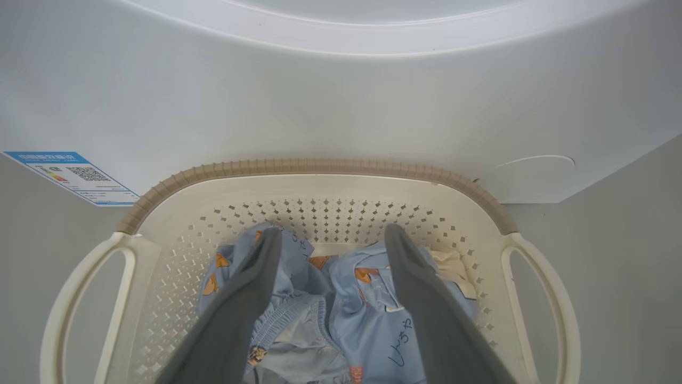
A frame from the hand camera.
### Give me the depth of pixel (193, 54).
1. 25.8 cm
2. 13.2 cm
2

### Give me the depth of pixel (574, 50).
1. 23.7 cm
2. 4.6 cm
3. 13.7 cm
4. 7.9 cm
3

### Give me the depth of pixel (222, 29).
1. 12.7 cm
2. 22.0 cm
1

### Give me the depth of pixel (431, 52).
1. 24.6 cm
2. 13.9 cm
2

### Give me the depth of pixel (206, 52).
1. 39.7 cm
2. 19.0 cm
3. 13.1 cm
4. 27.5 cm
3

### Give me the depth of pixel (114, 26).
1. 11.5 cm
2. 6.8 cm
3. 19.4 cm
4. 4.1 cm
1

